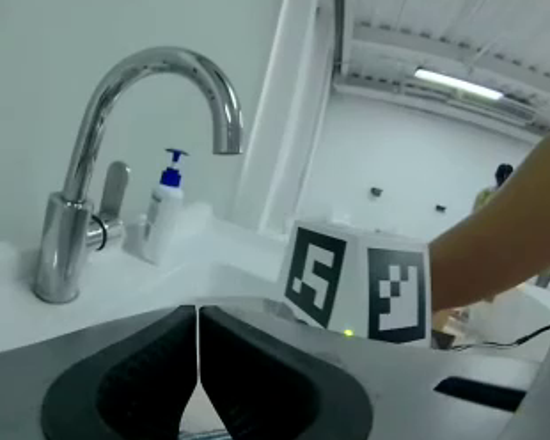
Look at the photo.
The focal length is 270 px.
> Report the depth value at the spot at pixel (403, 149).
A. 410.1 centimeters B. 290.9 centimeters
A
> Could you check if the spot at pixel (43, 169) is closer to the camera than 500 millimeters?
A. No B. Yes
B
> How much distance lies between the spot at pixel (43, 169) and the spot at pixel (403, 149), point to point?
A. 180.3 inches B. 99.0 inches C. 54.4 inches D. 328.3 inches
A
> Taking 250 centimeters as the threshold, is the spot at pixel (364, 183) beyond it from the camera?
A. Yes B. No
A
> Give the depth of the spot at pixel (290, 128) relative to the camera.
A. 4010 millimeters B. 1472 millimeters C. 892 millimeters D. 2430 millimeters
B
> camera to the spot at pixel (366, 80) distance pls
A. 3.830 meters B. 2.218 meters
A
